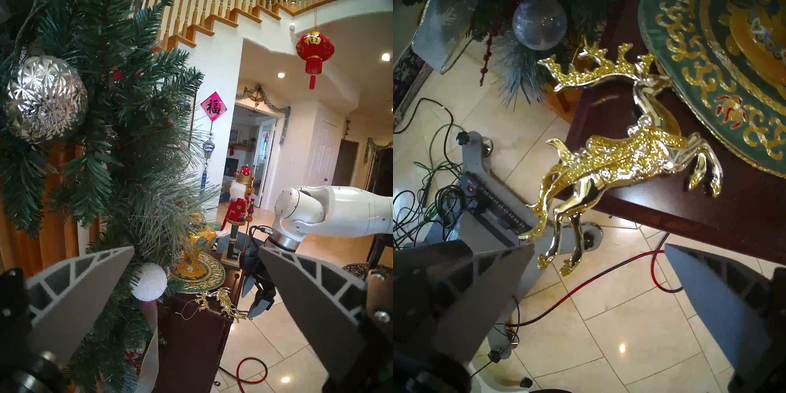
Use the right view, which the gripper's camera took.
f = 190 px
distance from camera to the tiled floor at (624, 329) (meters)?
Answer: It's about 0.78 m away.
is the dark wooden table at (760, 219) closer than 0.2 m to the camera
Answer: Yes
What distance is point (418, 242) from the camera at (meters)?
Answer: That's 0.83 m.
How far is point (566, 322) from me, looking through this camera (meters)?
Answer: 0.81 m or so.
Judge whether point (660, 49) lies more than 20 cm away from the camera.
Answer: No
